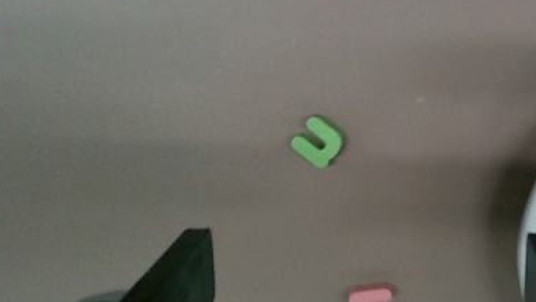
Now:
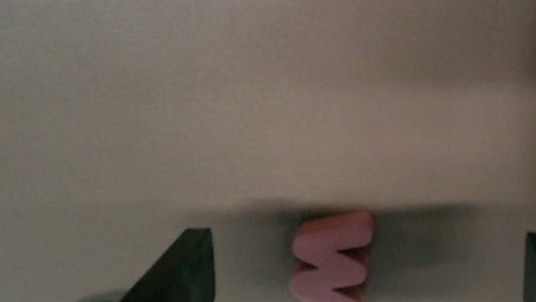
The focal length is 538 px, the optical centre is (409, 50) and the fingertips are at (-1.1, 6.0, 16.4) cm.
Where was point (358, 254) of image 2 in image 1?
out of view
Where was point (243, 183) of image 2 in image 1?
[325, 264]
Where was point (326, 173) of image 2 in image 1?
[369, 261]
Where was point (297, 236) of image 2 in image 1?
[351, 294]
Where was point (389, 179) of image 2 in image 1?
[402, 266]
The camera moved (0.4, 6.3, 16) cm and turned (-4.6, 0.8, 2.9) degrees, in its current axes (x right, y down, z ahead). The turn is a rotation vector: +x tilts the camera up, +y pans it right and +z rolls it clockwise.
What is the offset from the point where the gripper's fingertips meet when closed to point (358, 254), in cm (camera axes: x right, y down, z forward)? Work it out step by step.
In image 1: out of view, so can't triangulate
Depth ~ 17.0 cm
Right of the camera = (x - centre x) * depth / focal length = (358 - 409) * 17.0 / 538 = -1.6 cm
Down from the camera = (y - centre y) * depth / focal length = (254 - 50) * 17.0 / 538 = 6.4 cm
Offset = (right, down, depth) - fingertips = (-1.6, 6.4, 17.0) - (-1.1, 6.0, 16.4) = (-0.5, 0.4, 0.6) cm
Between the fingers? maybe
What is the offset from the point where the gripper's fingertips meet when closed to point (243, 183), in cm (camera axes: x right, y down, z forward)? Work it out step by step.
In image 1: (325, 264)
Lens distortion: small
Without the rotation = (325, 264) rotated by (4.6, -0.8, -2.9) degrees = (329, 220)
Shift in x = 329 - 243 = 86 px
Pixels from centre = 329 - 409 = -80 px
Depth = (focal length * move right - pixels from centre * move ahead) / shift = (538 * 0.4 - (-80) * 16) / 86 = (215.2 - (-1280)) / 86 = 1495.2 / 86 = 17.4 cm
Right of the camera = (x - centre x) * depth / focal length = (243 - 409) * 17.4 / 538 = -5.4 cm
Down from the camera = (y - centre y) * depth / focal length = (183 - 50) * 17.4 / 538 = 4.3 cm
Offset = (right, down, depth) - fingertips = (-5.4, 4.3, 17.4) - (-1.1, 6.0, 16.4) = (-4.3, -1.7, 1.0) cm
Between the fingers? maybe
